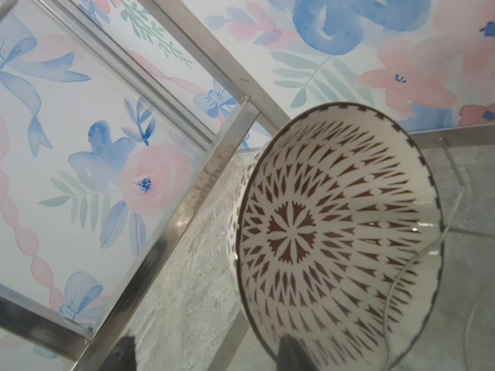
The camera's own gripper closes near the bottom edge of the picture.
Prompt: Is the gripper currently to the right of the white lattice bowl at (333, 248), so that it must move left?
Response: No

Prompt: What distance separates the white lattice bowl at (333, 248) from the camera, in centimeters?
Response: 16.0 cm

